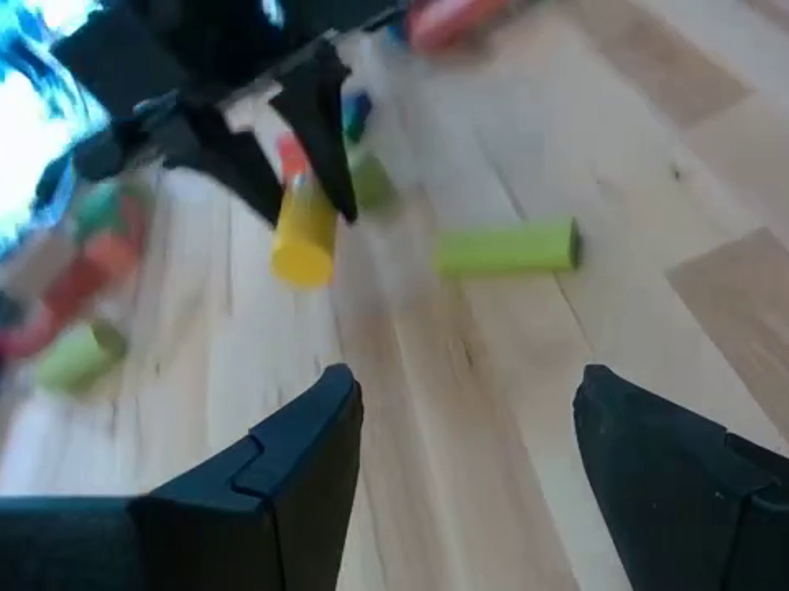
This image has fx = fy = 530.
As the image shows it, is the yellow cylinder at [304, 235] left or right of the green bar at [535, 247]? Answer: left
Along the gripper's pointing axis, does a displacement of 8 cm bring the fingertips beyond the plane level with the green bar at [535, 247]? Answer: no
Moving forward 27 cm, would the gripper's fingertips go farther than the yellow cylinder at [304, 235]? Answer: yes
